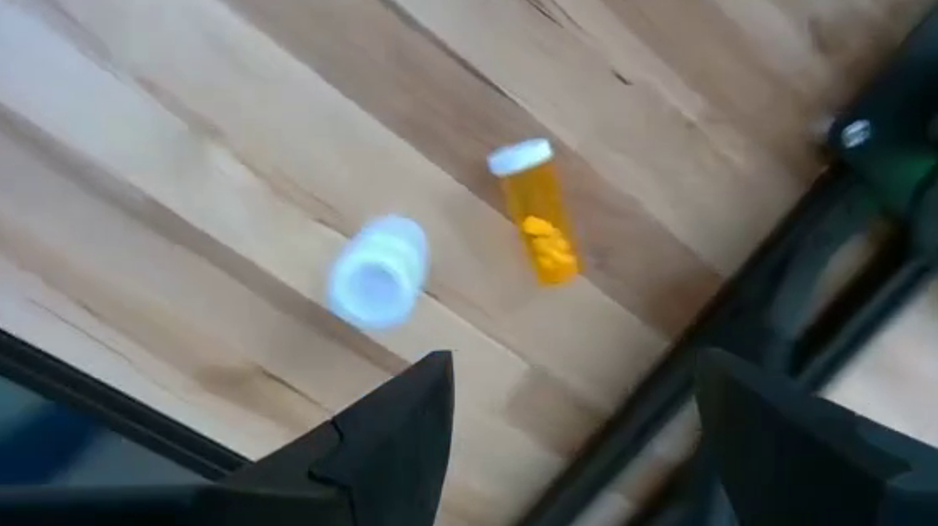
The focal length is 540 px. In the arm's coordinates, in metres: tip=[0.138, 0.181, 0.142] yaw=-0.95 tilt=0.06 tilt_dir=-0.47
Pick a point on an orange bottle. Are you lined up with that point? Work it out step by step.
Orange bottle: at (518, 162)
Spot straight below the gripper: (539, 215)
Offset right in the picture ≈ -0.009 m
Offset up in the picture ≈ 0.026 m
Picture right, in the arm's axes = (cos(yaw), sin(yaw)) = (cos(-0.95), sin(-0.95)) = (0.582, -0.813)
Picture up, in the arm's axes = (-sin(yaw), cos(yaw)) = (0.813, 0.582)
Move = offset right * picture right + offset up * picture up = -0.009 * (0.582, -0.813) + 0.026 * (0.813, 0.582) = (0.016, 0.022) m
New position = tip + move = (0.138, 0.181) + (0.016, 0.022) = (0.154, 0.203) m
Length of the move = sqrt(0.016^2 + 0.022^2) = 0.027 m
Lined up (within 0.02 m)? 0.027 >= 0.02, so no
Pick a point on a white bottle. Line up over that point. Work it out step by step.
White bottle: at (379, 272)
Spot straight below the gripper: (539, 215)
Offset right in the picture ≈ -0.060 m
Offset up in the picture ≈ -0.007 m
Picture right, in the arm's axes = (cos(yaw), sin(yaw)) = (cos(-0.95), sin(-0.95)) = (0.582, -0.813)
Picture up, in the arm's axes = (-sin(yaw), cos(yaw)) = (0.813, 0.582)
Move = offset right * picture right + offset up * picture up = -0.060 * (0.582, -0.813) + (-0.007) * (0.813, 0.582) = (-0.041, 0.045) m
New position = tip + move = (0.138, 0.181) + (-0.041, 0.045) = (0.097, 0.226) m
Length of the move = sqrt((-0.041)^2 + 0.045^2) = 0.061 m
Already lined up (within 0.02 m)? 0.061 >= 0.02, so no
